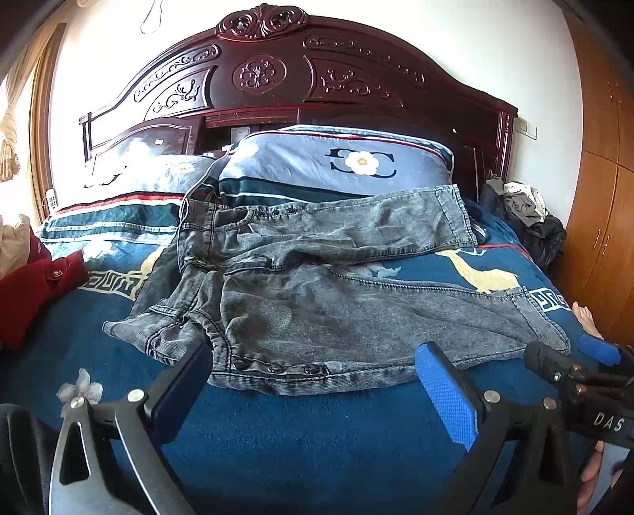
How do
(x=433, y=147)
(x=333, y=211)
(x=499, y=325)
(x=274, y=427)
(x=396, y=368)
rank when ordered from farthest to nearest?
(x=433, y=147) → (x=333, y=211) → (x=499, y=325) → (x=396, y=368) → (x=274, y=427)

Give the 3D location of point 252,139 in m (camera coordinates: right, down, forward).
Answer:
(-0.172, -0.372, 0.604)

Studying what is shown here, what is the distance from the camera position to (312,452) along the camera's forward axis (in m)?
0.150

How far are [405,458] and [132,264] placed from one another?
1.609ft

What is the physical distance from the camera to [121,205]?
17.29 inches

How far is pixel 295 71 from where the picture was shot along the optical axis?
27.34 inches

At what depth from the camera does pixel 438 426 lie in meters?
0.163

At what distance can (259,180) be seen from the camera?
52.1cm

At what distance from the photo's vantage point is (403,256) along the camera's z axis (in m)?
0.430

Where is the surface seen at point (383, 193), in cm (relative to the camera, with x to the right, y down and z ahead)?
(16.7, -18.3, 54.0)

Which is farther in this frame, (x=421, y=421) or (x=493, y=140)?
(x=493, y=140)

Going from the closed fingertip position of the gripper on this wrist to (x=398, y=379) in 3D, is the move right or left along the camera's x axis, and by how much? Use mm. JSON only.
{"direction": "right", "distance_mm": 81}

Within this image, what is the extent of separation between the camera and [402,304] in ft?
0.972

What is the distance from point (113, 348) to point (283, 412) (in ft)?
0.693

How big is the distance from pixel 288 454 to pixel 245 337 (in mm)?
119

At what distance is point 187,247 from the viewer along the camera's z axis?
0.358 metres

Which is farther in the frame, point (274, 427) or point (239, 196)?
point (239, 196)

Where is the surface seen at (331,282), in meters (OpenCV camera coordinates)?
(0.024, 0.016, 0.333)

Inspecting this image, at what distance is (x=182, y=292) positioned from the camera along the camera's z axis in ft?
0.888

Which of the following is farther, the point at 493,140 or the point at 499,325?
the point at 493,140

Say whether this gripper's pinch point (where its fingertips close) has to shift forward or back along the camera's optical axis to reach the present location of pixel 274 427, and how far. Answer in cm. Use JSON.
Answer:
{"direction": "forward", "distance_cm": 3.7}

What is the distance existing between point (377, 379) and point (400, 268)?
248 mm

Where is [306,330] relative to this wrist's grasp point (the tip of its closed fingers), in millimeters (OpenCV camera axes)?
(-7, 29, 122)

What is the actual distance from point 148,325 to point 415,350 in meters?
0.292

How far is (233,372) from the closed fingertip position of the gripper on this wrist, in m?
0.102

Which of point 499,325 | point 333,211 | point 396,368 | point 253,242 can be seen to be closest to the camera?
point 396,368

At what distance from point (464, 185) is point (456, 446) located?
2.741 feet
